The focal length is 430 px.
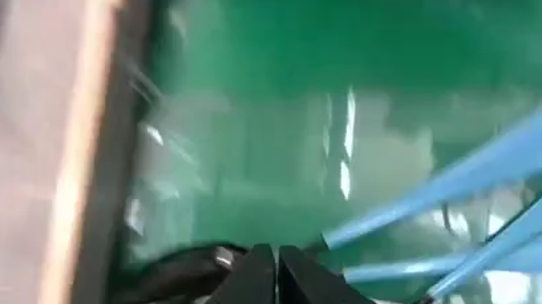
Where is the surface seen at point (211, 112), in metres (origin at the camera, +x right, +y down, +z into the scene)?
(-0.027, -0.017, 0.192)

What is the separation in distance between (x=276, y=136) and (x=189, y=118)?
4.1 centimetres

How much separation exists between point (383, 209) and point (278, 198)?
4.1 centimetres

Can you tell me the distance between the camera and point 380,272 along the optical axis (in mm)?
158

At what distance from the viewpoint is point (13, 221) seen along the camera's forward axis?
19.7cm

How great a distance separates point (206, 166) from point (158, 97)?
0.04 metres

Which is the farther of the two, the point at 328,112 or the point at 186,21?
the point at 186,21

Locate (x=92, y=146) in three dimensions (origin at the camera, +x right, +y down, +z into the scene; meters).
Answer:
(-0.080, -0.002, 0.187)

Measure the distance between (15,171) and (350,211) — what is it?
0.16 m

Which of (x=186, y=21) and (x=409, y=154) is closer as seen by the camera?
(x=409, y=154)

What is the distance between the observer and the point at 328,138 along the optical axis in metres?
0.18

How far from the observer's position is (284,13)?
19.6cm

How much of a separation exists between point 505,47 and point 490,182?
5.4 cm

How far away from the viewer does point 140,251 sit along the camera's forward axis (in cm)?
18.2

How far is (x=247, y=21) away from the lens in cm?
19.9

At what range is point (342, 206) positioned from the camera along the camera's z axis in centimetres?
17.2

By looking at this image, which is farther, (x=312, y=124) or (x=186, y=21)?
(x=186, y=21)

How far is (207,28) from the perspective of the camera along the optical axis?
0.20 m

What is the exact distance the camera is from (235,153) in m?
0.19

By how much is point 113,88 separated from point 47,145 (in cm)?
4.4

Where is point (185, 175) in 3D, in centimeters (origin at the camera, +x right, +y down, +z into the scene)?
(-3.8, 1.1, 18.8)
